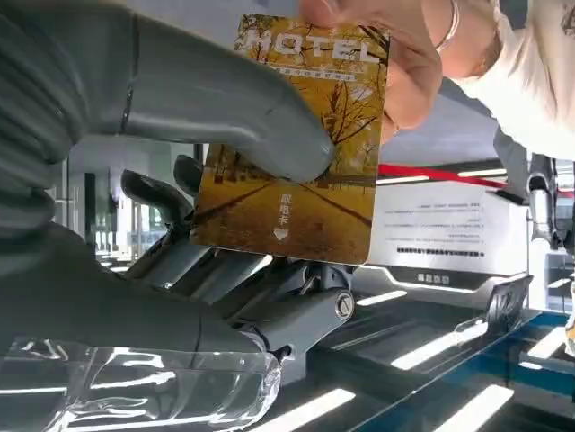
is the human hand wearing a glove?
no, the hand is bare.
Estimate the distance from the camera to the golden hotel card at x=328, y=212.
roughly 11.9 centimeters
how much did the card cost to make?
can't tell from the photo
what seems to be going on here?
a card is being passed between a person and a robot hand.
What's the distance to the surface at x=557, y=228 from the camera position?
roughly 163.3 centimeters
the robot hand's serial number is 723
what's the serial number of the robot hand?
it's 723
